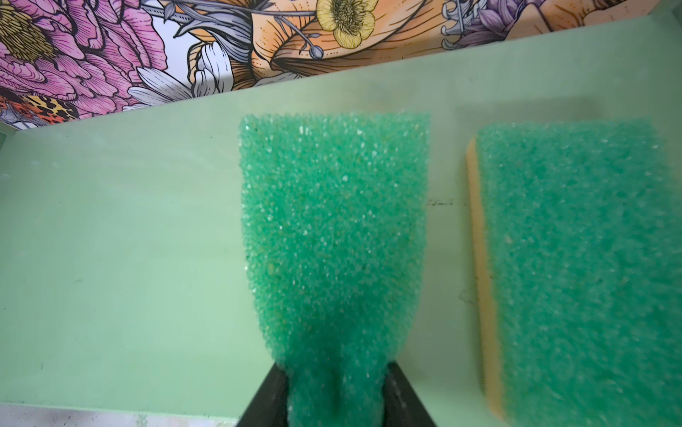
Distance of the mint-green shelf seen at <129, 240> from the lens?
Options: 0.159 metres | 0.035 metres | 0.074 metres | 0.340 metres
0.159 metres

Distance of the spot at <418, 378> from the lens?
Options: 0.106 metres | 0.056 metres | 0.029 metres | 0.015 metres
0.106 metres

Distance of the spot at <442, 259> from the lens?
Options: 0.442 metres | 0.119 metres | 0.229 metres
0.119 metres

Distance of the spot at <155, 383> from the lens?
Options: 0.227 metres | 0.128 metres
0.128 metres

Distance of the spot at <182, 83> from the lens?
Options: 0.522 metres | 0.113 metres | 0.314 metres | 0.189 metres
0.314 metres

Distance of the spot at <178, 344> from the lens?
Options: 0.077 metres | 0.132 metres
0.132 metres

